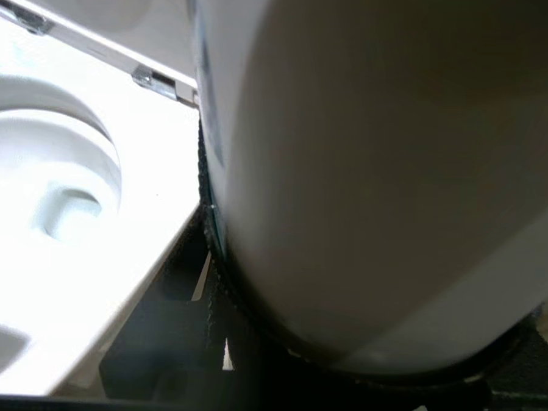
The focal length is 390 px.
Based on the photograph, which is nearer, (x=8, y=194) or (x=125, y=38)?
(x=125, y=38)

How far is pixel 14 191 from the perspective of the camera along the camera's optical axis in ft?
1.792

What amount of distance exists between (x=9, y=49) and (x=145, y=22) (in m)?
0.194

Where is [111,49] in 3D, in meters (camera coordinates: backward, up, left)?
(-0.419, 0.165, 0.172)

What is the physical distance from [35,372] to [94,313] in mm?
70

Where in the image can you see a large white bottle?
[409, 172]

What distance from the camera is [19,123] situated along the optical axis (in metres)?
0.500

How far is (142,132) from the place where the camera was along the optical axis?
0.430 metres

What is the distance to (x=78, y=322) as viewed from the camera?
14.68 inches

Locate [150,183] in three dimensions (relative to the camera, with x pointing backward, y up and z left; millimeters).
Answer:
(-415, 24, 130)

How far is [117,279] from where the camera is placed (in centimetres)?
38.7

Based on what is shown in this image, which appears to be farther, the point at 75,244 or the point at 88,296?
the point at 75,244

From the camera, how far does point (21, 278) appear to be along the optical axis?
1.727ft

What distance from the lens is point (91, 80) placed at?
0.443m

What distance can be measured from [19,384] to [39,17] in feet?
1.222

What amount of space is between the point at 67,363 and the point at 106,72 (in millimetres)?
307

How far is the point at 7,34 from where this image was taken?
1.475ft
